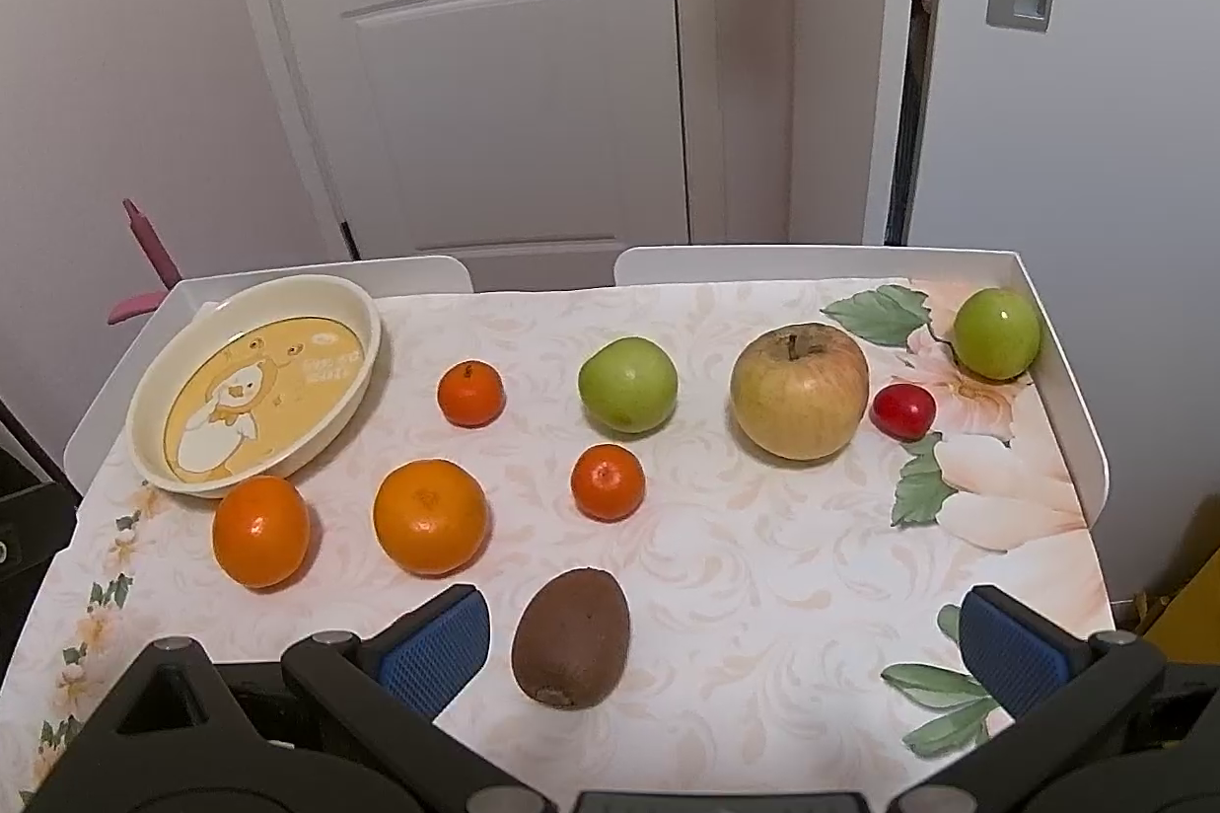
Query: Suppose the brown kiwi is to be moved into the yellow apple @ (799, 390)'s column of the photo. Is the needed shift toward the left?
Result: no
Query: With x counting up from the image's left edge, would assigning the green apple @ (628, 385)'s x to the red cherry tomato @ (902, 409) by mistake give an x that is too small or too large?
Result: too small
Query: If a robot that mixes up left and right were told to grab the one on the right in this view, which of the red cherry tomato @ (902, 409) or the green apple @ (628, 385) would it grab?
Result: the green apple
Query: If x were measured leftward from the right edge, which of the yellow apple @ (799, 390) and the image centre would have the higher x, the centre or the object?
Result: the centre
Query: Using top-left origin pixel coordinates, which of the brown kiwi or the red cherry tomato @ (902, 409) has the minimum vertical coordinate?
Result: the red cherry tomato
